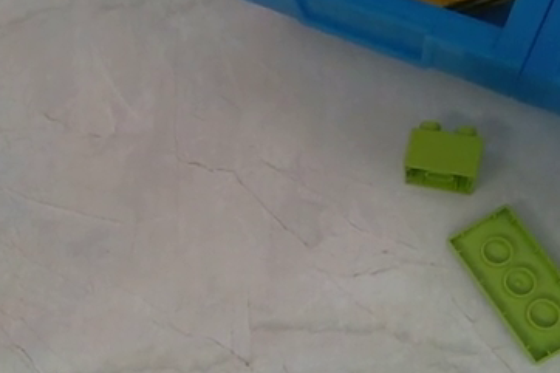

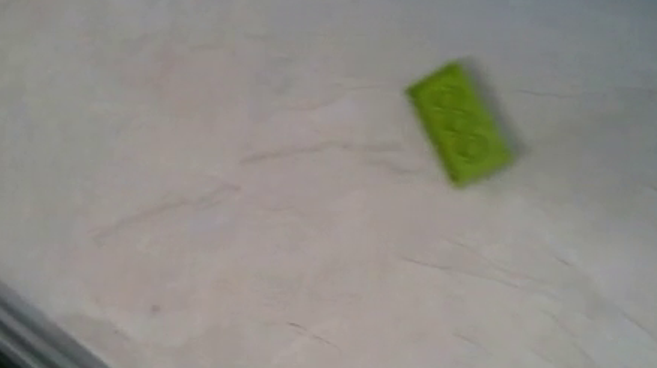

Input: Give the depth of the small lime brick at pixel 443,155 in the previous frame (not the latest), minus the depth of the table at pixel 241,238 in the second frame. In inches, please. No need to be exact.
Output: -4in
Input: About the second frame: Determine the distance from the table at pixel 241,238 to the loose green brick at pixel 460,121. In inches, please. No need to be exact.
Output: 6in
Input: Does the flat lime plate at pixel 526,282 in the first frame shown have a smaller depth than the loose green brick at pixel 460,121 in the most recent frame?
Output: yes
